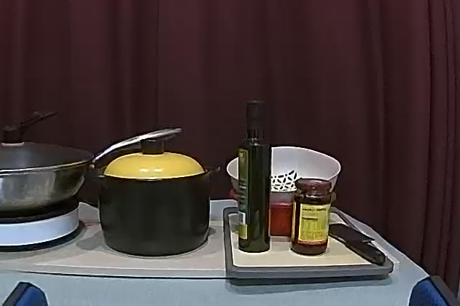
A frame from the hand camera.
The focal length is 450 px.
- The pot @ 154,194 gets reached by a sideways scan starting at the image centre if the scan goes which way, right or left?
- Left.
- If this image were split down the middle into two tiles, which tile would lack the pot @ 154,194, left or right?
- Right.
